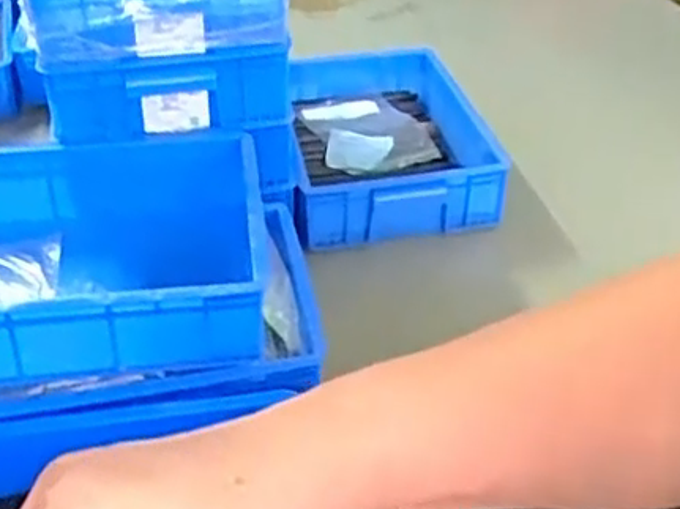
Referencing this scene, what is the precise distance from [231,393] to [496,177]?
517 millimetres

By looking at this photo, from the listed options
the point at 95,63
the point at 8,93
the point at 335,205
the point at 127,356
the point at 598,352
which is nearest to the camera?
the point at 598,352

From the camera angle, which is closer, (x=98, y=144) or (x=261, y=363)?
(x=261, y=363)

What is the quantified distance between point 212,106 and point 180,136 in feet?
0.181

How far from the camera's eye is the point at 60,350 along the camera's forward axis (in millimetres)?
949

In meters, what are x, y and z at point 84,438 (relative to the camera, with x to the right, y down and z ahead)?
(-0.249, 0.177, 0.949)

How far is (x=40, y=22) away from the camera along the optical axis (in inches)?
42.94

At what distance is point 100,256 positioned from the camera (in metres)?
1.171

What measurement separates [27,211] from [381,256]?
1.552ft

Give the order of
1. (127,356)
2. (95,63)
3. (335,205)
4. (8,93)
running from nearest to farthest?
(127,356) < (95,63) < (335,205) < (8,93)

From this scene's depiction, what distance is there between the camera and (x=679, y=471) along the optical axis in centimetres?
36.3

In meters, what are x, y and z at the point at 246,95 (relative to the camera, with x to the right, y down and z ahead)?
(-0.119, -0.205, 1.182)

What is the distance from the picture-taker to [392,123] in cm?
154.5

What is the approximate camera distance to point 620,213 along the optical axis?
72.83 inches

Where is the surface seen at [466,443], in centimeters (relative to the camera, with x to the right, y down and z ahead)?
(4.4, 6.4, 32.7)

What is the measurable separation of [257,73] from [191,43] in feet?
0.305

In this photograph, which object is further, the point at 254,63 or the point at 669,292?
the point at 254,63

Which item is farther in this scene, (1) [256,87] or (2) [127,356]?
(1) [256,87]

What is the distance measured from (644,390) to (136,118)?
0.912m

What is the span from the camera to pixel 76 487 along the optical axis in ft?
0.859

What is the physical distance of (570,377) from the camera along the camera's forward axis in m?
0.352

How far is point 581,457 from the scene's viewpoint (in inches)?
13.64

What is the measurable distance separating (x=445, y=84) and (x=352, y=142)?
0.719 ft
